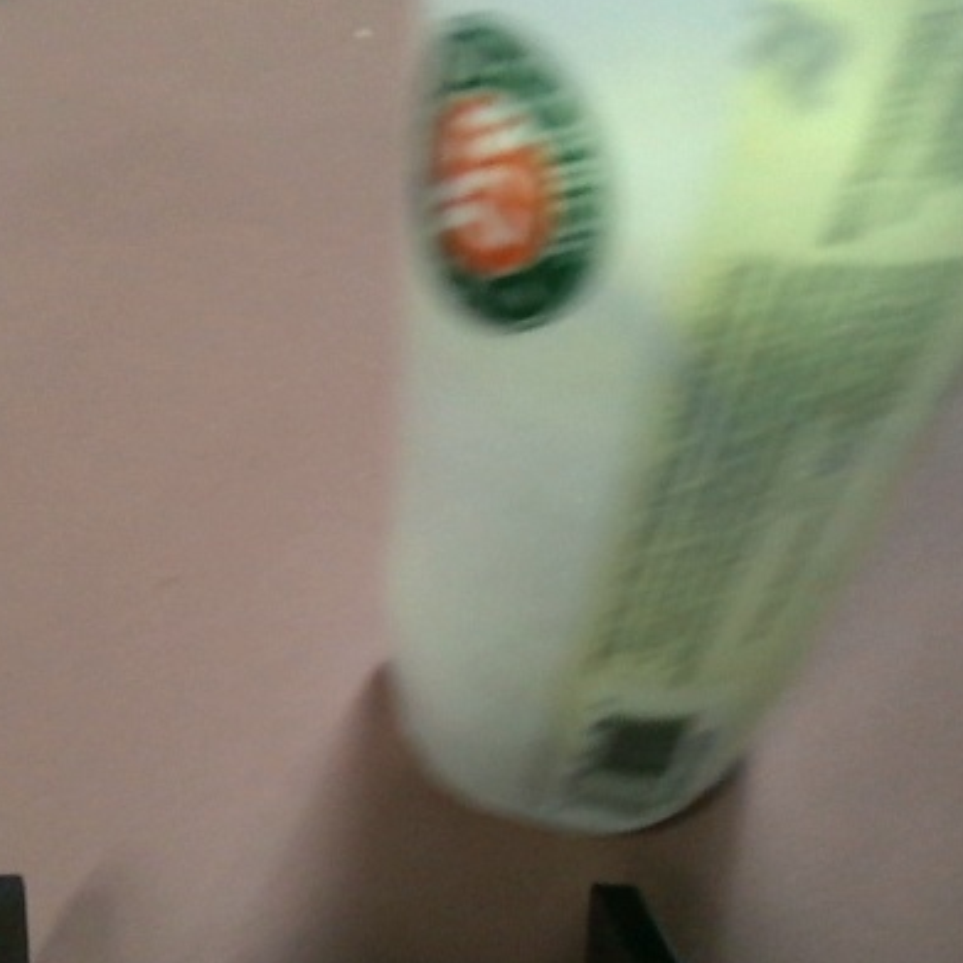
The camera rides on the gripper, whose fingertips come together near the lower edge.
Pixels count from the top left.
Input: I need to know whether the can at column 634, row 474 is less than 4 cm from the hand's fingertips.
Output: no
